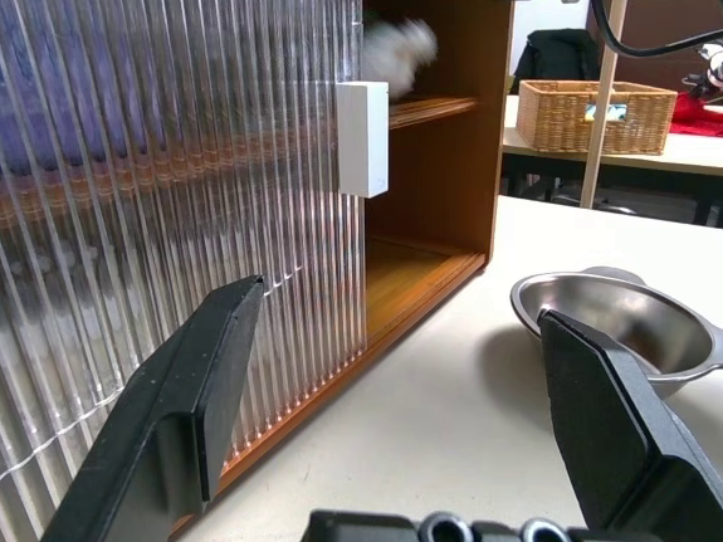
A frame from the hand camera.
**Question:** From the camera, how far is the wicker basket at (650, 128) (meters)?
**Answer:** 0.850

**Question:** Depth estimate for the spot at (25, 238), please. In meters, please.
**Answer:** 0.149

**Question:** What's the camera depth reading for the spot at (113, 234) (meters)?
**Answer:** 0.171

**Question:** Quick check: how far is the spot at (463, 434) from the wicker basket at (650, 128) (meters)?
**Answer:** 0.801

**Question:** I want the one farther from the camera, the spot at (379, 140) or the spot at (572, 418).
**Answer:** spot at (379, 140)

**Question:** What is the true 3D distance from the spot at (113, 234) to the spot at (572, 418) (meters)?
**Answer:** 0.153

